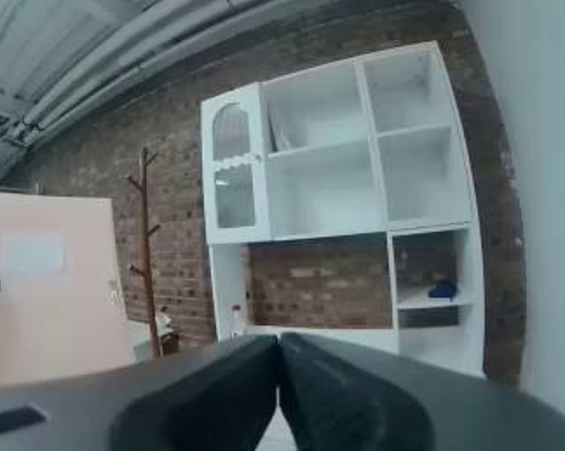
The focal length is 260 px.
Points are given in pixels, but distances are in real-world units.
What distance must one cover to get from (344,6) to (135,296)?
2310 millimetres

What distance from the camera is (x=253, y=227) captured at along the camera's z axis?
39.19 inches

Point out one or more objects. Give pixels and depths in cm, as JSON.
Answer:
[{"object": "wooden coat stand", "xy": [145, 249], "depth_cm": 109.6}]

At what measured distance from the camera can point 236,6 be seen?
113.2 centimetres

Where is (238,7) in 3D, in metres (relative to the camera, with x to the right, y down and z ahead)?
(-0.248, -1.230, 1.195)

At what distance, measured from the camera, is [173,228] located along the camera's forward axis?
1.577 meters

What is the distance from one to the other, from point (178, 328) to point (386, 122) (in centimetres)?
165.1

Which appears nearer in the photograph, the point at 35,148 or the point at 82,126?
the point at 82,126

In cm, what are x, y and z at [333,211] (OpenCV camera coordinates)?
(22.5, -6.0, 113.7)

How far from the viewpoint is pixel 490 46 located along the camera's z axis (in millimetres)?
833

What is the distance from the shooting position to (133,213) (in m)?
1.716

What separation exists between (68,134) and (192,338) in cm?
237.7

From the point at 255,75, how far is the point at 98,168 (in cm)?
154.0

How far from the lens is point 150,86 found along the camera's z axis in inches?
66.50

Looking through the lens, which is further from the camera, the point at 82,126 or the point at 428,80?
the point at 82,126

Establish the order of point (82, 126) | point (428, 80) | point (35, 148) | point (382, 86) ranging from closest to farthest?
point (428, 80) → point (382, 86) → point (82, 126) → point (35, 148)

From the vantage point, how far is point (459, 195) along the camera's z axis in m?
0.812

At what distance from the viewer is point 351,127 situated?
110.3cm
